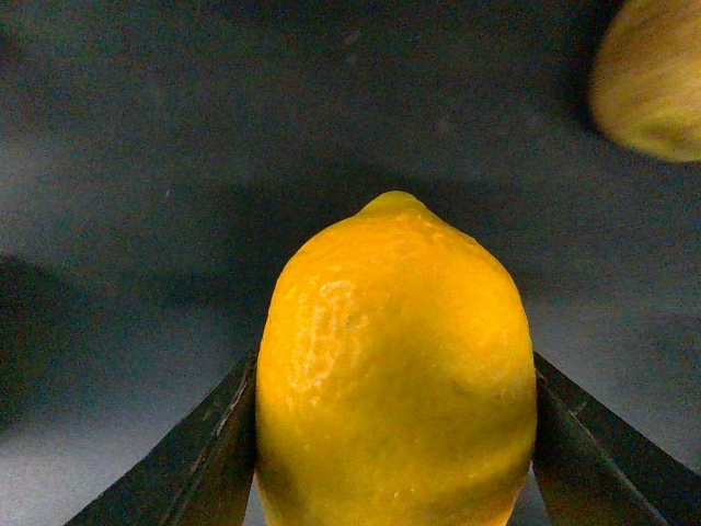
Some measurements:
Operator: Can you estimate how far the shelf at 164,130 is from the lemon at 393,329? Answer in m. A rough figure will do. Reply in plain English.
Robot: The actual distance between the lemon at 393,329 and the shelf at 164,130 is close to 0.12 meters.
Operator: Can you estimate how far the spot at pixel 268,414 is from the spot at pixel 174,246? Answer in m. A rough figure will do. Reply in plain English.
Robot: The actual distance between the spot at pixel 174,246 and the spot at pixel 268,414 is close to 0.09 meters.
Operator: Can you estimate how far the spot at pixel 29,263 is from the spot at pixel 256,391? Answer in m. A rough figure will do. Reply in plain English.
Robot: The actual distance between the spot at pixel 256,391 and the spot at pixel 29,263 is close to 0.12 meters.
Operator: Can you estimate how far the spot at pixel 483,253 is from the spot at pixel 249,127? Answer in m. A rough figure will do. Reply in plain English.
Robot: The actual distance between the spot at pixel 249,127 and the spot at pixel 483,253 is close to 0.10 meters.
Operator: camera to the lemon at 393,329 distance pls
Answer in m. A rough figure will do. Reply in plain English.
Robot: Seen from the camera, the lemon at 393,329 lies at a depth of 0.07 meters.
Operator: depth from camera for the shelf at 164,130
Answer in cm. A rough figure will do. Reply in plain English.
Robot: Measured from the camera, the shelf at 164,130 is 15 centimeters away.
